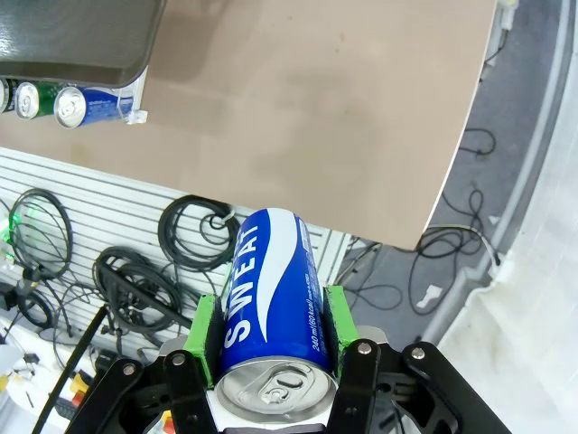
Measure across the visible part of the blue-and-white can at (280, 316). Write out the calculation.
Actual span: about 4.0 cm
Edge pixels: (226, 316), (321, 316)
Span in pixels = 321 - 226 = 95 px
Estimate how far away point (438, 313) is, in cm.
168.6
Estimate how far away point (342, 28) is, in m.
0.40
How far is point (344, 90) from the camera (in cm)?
43.8
